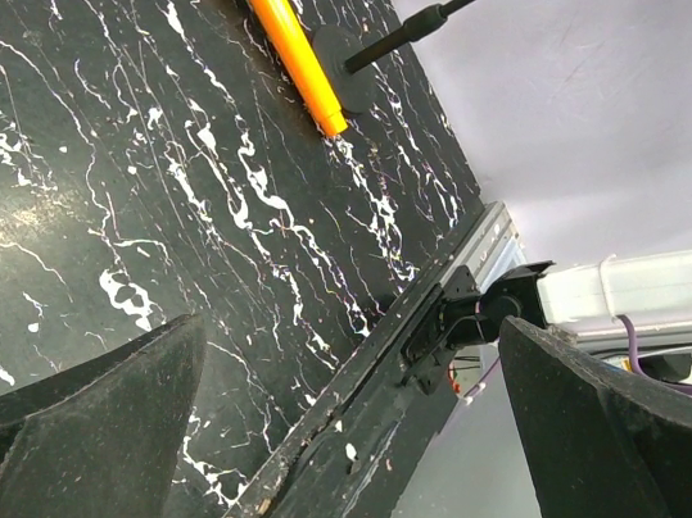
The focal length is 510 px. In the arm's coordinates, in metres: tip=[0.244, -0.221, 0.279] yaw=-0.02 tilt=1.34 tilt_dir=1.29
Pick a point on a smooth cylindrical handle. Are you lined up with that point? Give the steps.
Smooth cylindrical handle: pixel (303, 63)
Where the gripper would land if it went straight down: (53, 389)
Error right in the image ≈ 0.156 m
Error up in the image ≈ 0.337 m
Image right, in the arm's axes = (cos(yaw), sin(yaw)) = (cos(-0.02), sin(-0.02)) = (1.000, -0.020)
Image up, in the arm's axes = (-sin(yaw), cos(yaw)) = (0.020, 1.000)
Move = error right × image right + error up × image up = 0.156 × (1.000, -0.020) + 0.337 × (0.020, 1.000) = (0.163, 0.334) m
Target = tip + move = (0.244, -0.221) + (0.163, 0.334) = (0.407, 0.113) m
Distance to move = √(0.163² + 0.334²) = 0.372 m
Lined up (within 0.02 m)? 0.372 ≥ 0.02, so no
